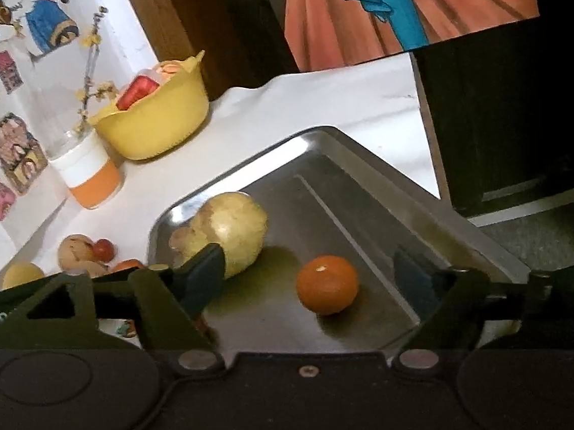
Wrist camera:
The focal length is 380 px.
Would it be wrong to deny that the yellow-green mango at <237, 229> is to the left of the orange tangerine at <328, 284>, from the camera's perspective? yes
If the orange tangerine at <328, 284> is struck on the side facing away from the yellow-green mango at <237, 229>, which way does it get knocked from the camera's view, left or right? left
